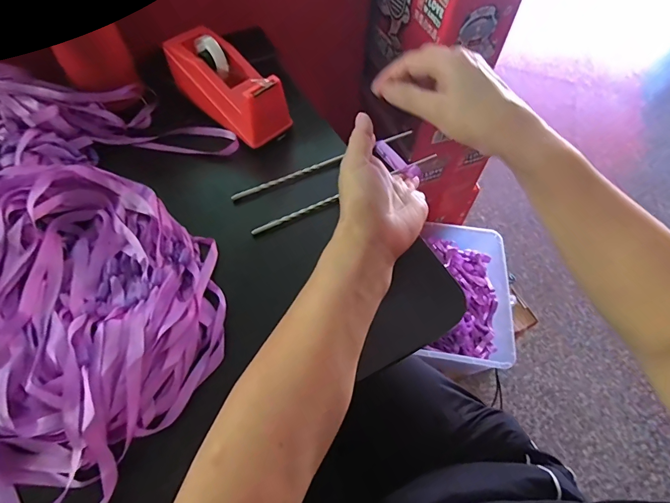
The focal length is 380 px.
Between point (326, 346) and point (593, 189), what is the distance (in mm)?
233

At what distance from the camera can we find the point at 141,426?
0.278 m

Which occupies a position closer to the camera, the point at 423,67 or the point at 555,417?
the point at 423,67

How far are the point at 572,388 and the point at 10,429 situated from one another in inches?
49.60

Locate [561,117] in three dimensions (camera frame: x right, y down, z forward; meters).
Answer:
(1.064, -0.630, 1.805)

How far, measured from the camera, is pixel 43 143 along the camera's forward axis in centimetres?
39.0

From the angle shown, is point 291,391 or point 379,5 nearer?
point 291,391

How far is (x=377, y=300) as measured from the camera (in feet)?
0.993

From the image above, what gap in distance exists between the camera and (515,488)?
36.8 centimetres

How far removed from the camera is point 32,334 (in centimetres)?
29.4

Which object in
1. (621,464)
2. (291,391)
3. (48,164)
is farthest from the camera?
(621,464)

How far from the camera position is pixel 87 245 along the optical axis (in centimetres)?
34.8

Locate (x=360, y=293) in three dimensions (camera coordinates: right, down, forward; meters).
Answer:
(0.020, 0.032, 0.292)

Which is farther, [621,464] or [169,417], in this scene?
[621,464]

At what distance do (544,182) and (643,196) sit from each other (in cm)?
167.3

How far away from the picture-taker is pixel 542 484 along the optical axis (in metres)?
0.381

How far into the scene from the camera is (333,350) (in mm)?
270

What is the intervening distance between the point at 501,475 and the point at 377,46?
676 mm

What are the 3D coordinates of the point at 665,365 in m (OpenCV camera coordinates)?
(0.265, 0.092, 0.309)

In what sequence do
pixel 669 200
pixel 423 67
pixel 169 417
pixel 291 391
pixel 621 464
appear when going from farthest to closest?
1. pixel 669 200
2. pixel 621 464
3. pixel 423 67
4. pixel 169 417
5. pixel 291 391

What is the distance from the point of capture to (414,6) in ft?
1.815

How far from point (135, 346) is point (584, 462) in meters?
1.169

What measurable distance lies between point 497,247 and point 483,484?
567mm
